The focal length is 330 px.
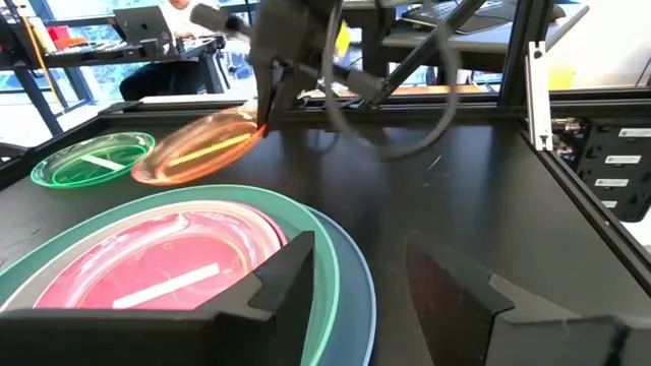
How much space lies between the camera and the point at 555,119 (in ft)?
1.66

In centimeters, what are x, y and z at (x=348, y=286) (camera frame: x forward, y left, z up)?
(24.5, -1.5, -7.4)

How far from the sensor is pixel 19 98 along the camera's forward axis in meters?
2.94

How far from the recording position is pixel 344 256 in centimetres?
27.0

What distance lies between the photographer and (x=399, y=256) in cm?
28.0

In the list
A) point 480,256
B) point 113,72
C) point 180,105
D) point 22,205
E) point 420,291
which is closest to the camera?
point 420,291

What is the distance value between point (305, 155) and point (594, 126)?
17.15 inches

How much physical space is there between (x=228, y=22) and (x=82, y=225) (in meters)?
0.21

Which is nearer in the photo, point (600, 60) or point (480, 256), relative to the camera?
point (480, 256)

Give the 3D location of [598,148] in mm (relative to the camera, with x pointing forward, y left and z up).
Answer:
(511, -424, 59)

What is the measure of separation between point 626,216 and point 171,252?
71.8 centimetres

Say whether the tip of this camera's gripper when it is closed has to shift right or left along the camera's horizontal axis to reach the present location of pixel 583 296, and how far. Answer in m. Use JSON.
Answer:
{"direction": "right", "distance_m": 0.171}

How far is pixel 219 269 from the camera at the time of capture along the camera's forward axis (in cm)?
24.8

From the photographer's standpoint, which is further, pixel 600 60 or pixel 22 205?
pixel 600 60

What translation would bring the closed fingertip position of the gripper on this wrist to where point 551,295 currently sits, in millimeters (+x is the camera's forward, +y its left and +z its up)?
(125, -151, -59)

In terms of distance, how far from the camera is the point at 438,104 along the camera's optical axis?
53.3cm

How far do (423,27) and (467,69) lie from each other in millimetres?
167

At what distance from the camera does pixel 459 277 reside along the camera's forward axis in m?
0.07

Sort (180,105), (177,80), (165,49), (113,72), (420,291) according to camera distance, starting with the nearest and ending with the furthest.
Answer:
(420,291), (180,105), (165,49), (177,80), (113,72)

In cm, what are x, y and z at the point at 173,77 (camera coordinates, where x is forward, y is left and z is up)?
(219.3, 103.8, 72.7)

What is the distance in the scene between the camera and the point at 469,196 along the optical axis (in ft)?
1.12

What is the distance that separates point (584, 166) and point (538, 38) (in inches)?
9.03

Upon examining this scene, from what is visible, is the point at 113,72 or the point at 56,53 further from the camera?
the point at 113,72

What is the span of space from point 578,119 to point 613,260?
1.090 feet

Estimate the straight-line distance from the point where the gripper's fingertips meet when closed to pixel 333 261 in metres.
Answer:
0.12

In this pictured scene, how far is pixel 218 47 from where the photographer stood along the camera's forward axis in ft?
7.05

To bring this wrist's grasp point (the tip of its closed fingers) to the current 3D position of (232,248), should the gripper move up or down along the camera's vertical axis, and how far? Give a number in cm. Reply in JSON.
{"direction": "down", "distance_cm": 3.0}
